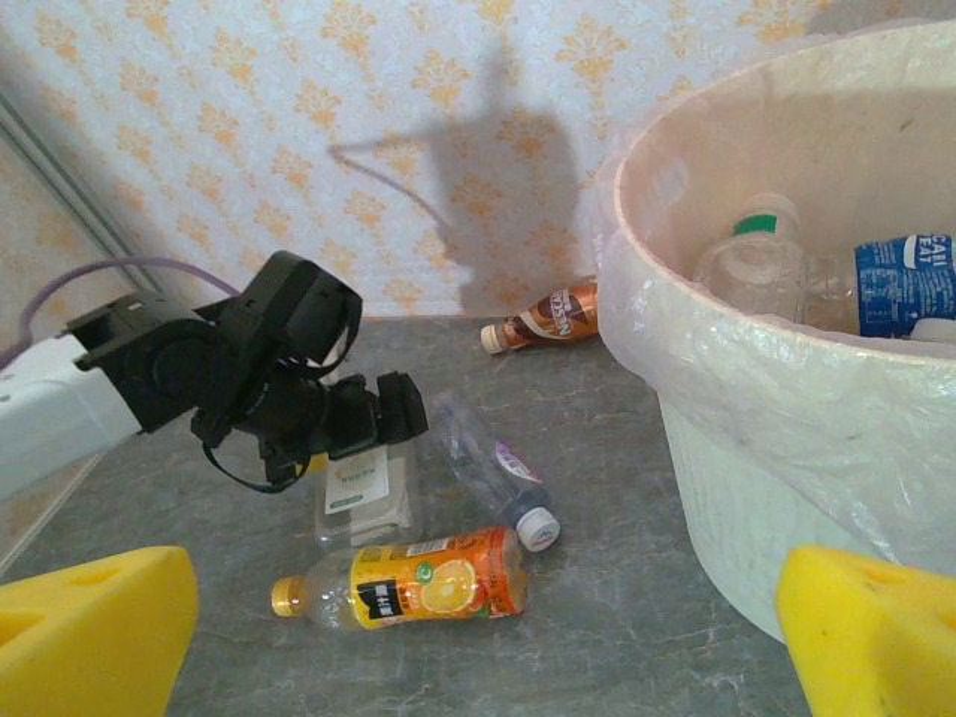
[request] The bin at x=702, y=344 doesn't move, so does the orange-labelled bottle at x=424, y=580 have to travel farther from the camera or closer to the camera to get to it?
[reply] Closer
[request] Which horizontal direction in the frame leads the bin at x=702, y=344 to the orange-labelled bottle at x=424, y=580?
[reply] Left
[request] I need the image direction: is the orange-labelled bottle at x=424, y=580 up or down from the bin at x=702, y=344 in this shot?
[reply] Down
